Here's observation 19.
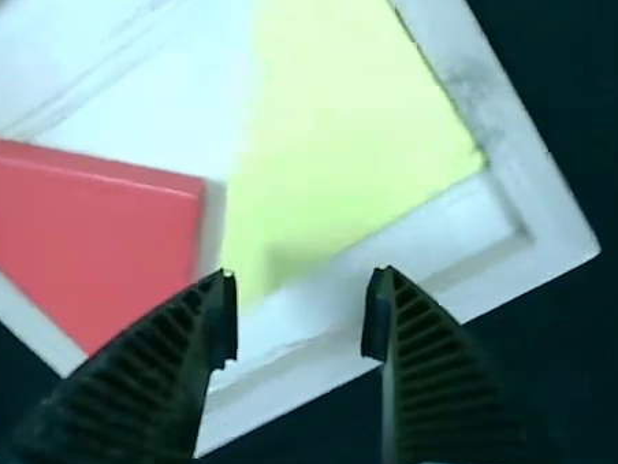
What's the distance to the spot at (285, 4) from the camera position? 116 mm
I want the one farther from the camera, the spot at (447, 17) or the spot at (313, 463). the spot at (313, 463)
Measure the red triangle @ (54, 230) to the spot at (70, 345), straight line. 33 mm
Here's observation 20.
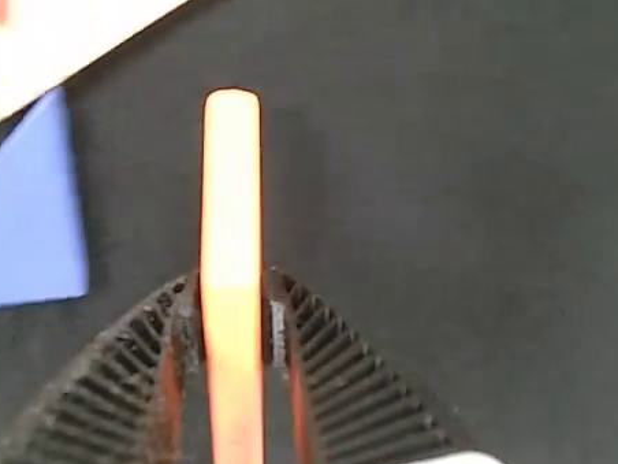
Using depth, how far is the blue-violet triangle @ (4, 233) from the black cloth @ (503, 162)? 125 mm
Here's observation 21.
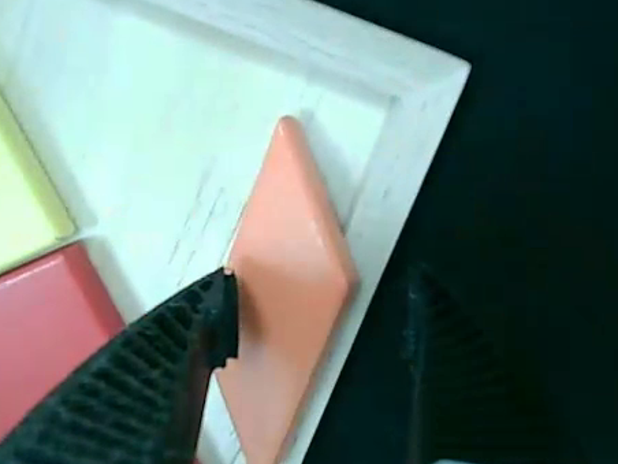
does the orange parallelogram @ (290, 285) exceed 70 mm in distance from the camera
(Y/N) Y
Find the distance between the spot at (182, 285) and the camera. 134 mm
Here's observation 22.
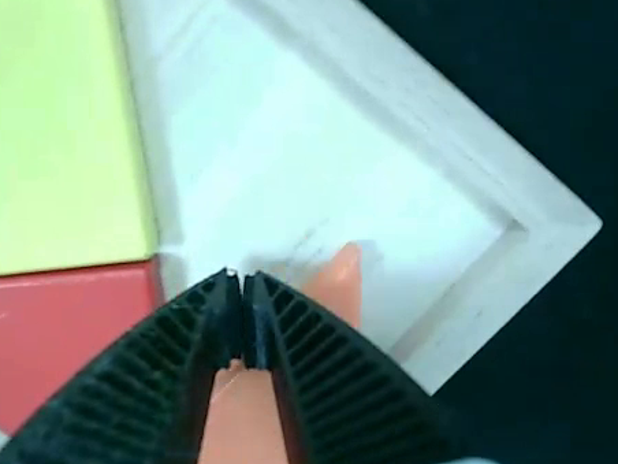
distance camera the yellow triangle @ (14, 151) 113 mm
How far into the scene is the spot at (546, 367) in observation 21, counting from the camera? 142 mm
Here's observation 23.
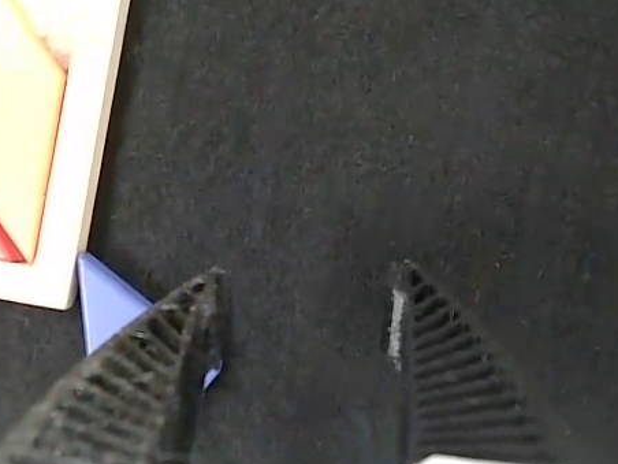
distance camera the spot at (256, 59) 167 mm
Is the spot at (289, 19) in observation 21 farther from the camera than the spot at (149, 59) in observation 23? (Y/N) N
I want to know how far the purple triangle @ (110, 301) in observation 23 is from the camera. 159 mm
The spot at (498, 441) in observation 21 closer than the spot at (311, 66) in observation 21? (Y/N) Y
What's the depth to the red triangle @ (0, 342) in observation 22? 125 mm
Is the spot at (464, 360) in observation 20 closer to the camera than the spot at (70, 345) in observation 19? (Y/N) N
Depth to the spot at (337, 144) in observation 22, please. 120 mm
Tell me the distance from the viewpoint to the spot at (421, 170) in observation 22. 124 mm
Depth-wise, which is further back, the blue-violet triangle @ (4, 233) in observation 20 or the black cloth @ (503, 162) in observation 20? the black cloth
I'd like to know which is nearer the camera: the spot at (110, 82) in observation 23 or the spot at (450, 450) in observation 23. the spot at (450, 450) in observation 23
